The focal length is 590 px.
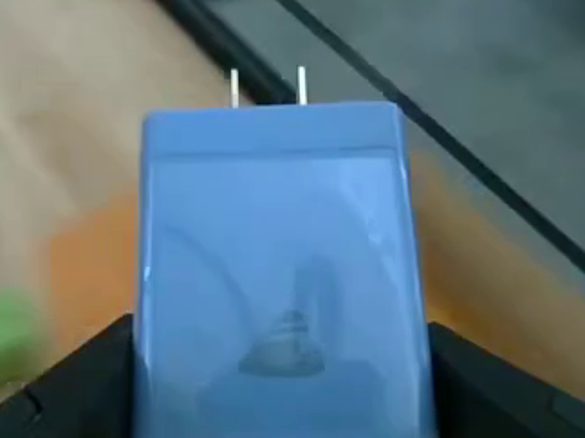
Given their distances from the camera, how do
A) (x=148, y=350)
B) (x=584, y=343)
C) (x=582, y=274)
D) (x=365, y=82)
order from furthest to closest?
(x=365, y=82) → (x=582, y=274) → (x=584, y=343) → (x=148, y=350)

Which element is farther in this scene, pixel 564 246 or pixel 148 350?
pixel 564 246

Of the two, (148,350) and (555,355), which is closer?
(148,350)

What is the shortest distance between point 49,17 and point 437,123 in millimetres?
1642

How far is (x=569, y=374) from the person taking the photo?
0.989ft

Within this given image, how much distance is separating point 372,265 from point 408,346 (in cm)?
1.3

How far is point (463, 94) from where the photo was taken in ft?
6.759

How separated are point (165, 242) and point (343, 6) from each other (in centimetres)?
226.5

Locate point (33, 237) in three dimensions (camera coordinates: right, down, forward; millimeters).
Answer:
(-133, 9, 287)

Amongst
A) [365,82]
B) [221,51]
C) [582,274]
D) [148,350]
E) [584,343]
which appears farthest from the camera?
[365,82]

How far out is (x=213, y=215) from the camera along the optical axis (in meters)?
0.091

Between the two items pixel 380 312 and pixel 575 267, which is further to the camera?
pixel 575 267

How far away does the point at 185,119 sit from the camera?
0.096 meters

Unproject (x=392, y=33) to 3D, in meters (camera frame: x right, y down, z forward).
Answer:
(0.350, -0.665, 2.182)

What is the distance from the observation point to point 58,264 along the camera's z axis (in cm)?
27.8

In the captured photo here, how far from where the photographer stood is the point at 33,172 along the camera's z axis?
31.2cm

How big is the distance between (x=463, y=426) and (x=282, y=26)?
205.3 centimetres

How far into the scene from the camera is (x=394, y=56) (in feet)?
6.856

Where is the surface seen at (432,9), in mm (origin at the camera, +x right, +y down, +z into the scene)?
(532, -811, 2380)

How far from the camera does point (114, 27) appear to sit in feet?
1.344

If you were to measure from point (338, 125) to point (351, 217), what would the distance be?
1.6 cm

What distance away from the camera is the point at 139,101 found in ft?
1.214

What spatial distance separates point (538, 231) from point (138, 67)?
155.5cm
